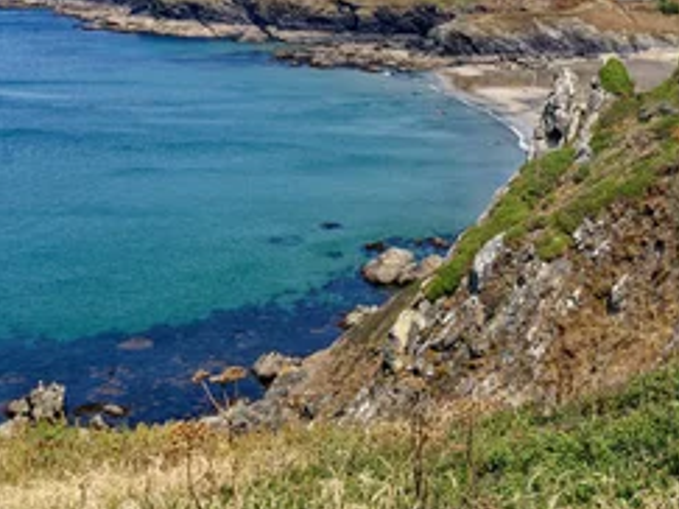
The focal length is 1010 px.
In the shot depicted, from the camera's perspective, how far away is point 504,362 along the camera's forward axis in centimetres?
2449

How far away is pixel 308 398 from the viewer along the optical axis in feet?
98.1

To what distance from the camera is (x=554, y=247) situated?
1042 inches

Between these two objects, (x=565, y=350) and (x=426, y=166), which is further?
(x=426, y=166)

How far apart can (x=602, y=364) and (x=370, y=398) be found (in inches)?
298

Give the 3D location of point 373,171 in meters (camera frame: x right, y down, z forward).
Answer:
(2.47, -5.71, 70.73)

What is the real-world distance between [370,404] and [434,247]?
1139 inches

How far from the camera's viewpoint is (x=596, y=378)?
17.0m

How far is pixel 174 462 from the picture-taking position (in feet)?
37.8

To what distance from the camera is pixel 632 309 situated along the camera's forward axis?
2326 cm

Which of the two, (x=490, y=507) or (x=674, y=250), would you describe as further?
(x=674, y=250)

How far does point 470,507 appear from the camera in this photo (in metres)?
8.10

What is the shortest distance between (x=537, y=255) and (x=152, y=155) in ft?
177

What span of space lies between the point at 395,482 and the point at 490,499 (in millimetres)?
1223

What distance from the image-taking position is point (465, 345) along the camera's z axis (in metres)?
26.3

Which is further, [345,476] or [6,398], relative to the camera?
[6,398]

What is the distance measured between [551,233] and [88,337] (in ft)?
75.9

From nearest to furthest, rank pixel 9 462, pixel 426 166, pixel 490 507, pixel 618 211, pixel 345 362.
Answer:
1. pixel 490 507
2. pixel 9 462
3. pixel 618 211
4. pixel 345 362
5. pixel 426 166

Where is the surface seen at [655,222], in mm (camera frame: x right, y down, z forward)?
(8148, -840, 25213)

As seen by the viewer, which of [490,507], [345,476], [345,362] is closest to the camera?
[490,507]

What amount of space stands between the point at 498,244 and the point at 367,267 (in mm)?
22247

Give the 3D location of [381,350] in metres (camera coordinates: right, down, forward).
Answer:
(1.28, 2.85, 29.68)

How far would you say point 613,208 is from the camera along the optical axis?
2647 centimetres
